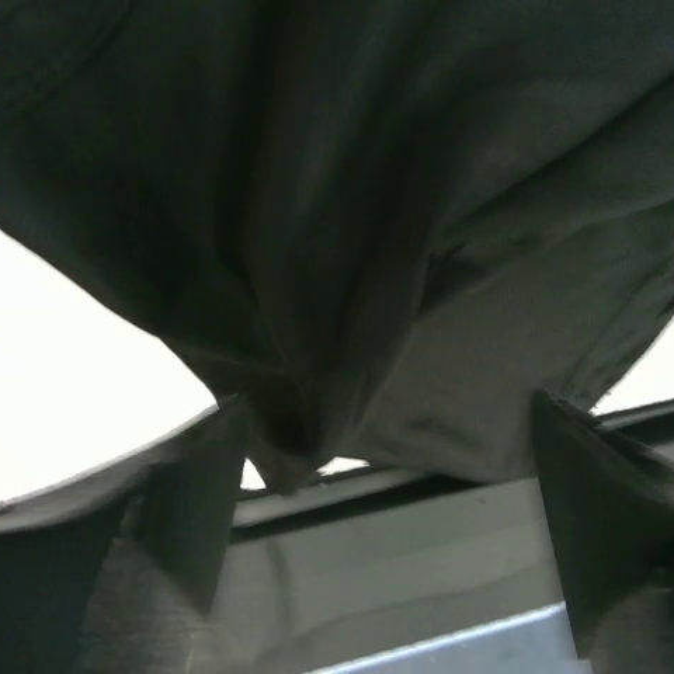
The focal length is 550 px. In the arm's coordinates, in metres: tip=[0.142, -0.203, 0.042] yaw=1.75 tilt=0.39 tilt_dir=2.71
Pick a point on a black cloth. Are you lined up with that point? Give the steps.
Black cloth: pixel (392, 216)
Where the gripper would land: (363, 344)
Gap right in the image ~ 0.007 m
Gap up in the image ~ 0.044 m
Image right, in the arm's axes = (cos(yaw), sin(yaw)) = (cos(1.75), sin(1.75)) = (-0.178, 0.984)
Image up, in the arm's axes = (-sin(yaw), cos(yaw)) = (-0.984, -0.178)
Move = gap right * image right + gap up * image up = 0.007 * (-0.178, 0.984) + 0.044 * (-0.984, -0.178) = (-0.045, -0.001) m
New position = tip + move = (0.142, -0.203) + (-0.045, -0.001) = (0.097, -0.204) m
Distance to move = sqrt((-0.045)**2 + (-0.001)**2) = 0.045 m
Lined up (within 0.02 m)? 0.045 >= 0.02, so no
